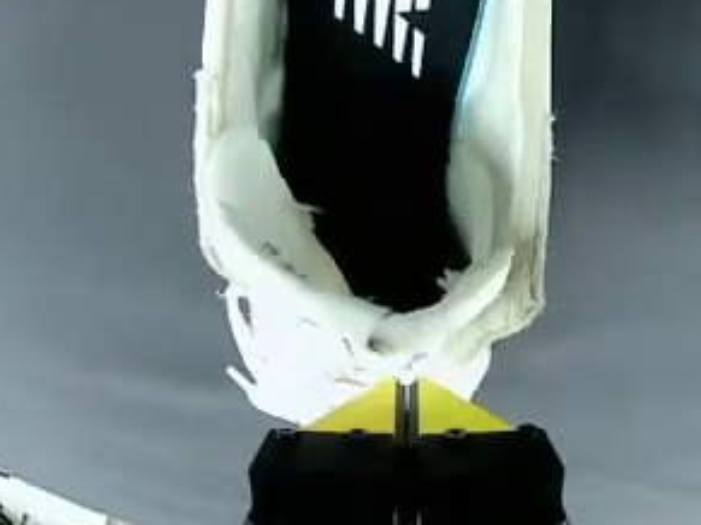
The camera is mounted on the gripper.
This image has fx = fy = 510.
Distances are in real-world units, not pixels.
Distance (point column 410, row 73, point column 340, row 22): 0.027 metres
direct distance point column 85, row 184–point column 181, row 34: 0.097 metres
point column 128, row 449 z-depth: 0.376 metres
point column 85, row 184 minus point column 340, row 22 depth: 0.090 metres
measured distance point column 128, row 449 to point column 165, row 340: 0.162 metres
